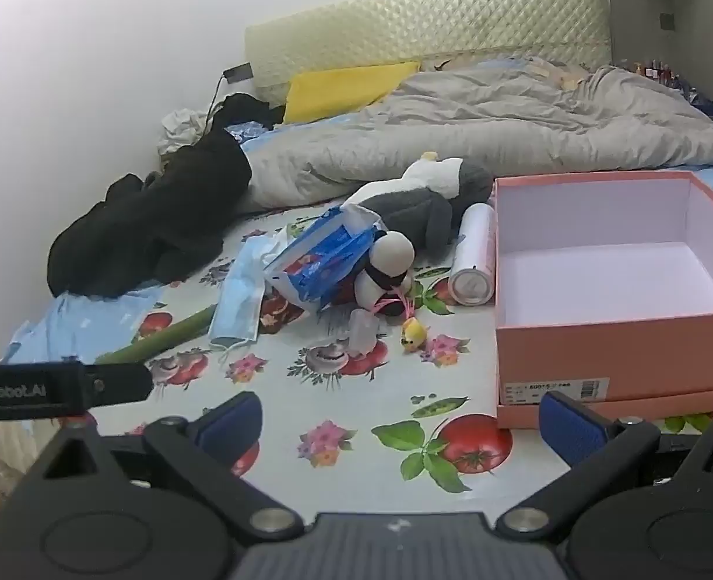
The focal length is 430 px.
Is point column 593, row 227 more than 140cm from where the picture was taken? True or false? false
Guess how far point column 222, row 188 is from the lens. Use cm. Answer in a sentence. Point column 222, row 188 sits 89.1cm from the camera.
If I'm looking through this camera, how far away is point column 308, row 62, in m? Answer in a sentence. From the viewpoint of this photo, point column 308, row 62 is 1.978m away.
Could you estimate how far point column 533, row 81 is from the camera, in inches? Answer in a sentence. Point column 533, row 81 lies at roughly 43.5in from the camera.
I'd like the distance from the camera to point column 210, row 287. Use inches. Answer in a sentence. From where the picture was taken, point column 210, row 287 is about 29.9in away.
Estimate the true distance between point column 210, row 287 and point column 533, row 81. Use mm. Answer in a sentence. Point column 210, row 287 and point column 533, row 81 are 1055mm apart.
